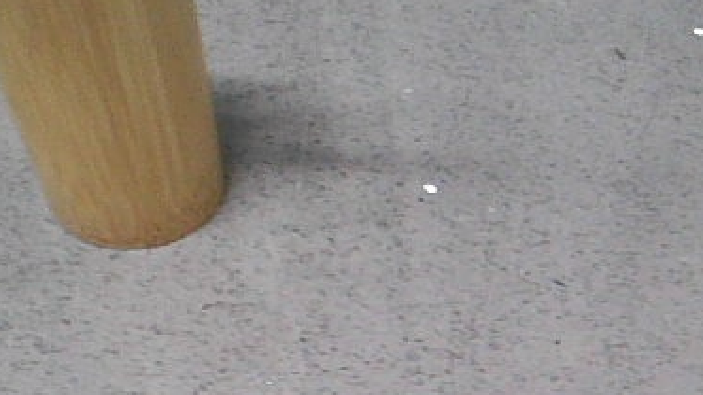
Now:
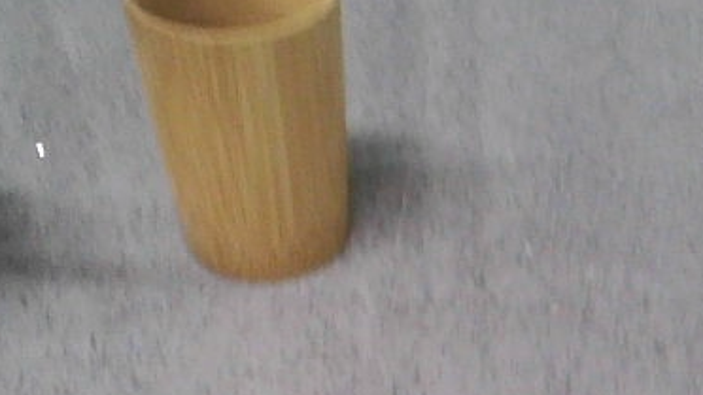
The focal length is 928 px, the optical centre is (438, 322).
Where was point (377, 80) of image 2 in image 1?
[267, 12]
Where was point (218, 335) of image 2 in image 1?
[120, 293]
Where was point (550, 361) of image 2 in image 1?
[456, 302]
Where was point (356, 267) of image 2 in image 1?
[257, 215]
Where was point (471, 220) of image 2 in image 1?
[372, 160]
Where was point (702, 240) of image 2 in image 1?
[598, 172]
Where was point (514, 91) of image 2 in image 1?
[410, 21]
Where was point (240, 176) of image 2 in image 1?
[130, 133]
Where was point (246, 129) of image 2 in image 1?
[131, 85]
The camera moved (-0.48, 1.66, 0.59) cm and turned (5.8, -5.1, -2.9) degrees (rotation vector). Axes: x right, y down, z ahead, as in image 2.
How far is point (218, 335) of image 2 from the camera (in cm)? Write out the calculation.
Match in image 1: (120, 293)
Lens distortion: small
Without the rotation = (120, 293) rotated by (-5.8, 5.1, 2.9) degrees = (209, 373)
Shift in y = 373 - 335 = 38 px
Pixels from centre = 373 - 322 = 51 px
Depth = (focal length * move down - pixels from centre * move ahead) / shift = (928 * 1.66 - 51 * 0.59) / 38 = (1540.48 - 30.09) / 38 = 1510.39 / 38 = 39.7 cm
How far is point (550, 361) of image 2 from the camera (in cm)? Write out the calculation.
Match in image 1: (456, 302)
Lens distortion: small
Without the rotation = (456, 302) rotated by (-5.8, 5.1, 2.9) degrees = (538, 399)
Shift in y = 399 - 361 = 38 px
Pixels from centre = 399 - 322 = 77 px
Depth = (focal length * move down - pixels from centre * move ahead) / shift = (928 * 1.66 - 77 * 0.59) / 38 = (1540.48 - 45.43) / 38 = 1495.05 / 38 = 39.3 cm
